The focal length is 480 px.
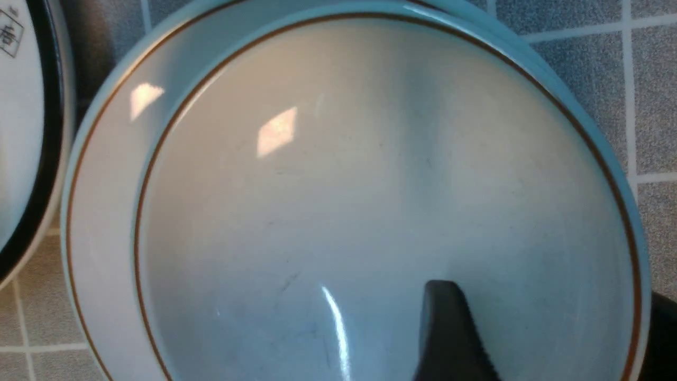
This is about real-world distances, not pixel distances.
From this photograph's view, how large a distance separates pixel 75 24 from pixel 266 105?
7.8 cm

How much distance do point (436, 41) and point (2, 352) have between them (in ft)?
0.683

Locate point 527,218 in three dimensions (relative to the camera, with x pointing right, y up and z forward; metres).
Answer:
(0.057, -0.007, 0.146)

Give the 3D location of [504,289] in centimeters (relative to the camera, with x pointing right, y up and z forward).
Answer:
(5.1, -2.9, 15.0)

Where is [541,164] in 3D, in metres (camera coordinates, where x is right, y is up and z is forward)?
(0.059, 0.009, 0.140)

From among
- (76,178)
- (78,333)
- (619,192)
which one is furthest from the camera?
(78,333)

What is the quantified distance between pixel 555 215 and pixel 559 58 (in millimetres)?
48

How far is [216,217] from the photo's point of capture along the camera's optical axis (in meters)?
0.166

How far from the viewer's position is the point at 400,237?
158mm

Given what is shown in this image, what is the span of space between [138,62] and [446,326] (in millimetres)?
119

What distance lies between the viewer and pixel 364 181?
15.7 cm

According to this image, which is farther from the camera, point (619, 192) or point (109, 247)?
point (109, 247)

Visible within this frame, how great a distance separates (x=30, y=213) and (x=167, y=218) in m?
0.046

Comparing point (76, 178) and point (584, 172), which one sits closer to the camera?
point (584, 172)

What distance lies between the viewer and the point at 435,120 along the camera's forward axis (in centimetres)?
14.7

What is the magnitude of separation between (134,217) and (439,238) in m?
0.102

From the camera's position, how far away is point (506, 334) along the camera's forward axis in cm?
15.0

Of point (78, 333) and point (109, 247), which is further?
point (78, 333)

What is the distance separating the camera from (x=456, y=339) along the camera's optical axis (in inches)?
3.53

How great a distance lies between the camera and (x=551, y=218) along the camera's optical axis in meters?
0.143

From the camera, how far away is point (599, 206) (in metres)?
0.137

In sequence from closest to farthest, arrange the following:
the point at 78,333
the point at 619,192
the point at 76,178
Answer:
the point at 619,192 < the point at 76,178 < the point at 78,333

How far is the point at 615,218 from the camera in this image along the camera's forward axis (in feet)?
0.450
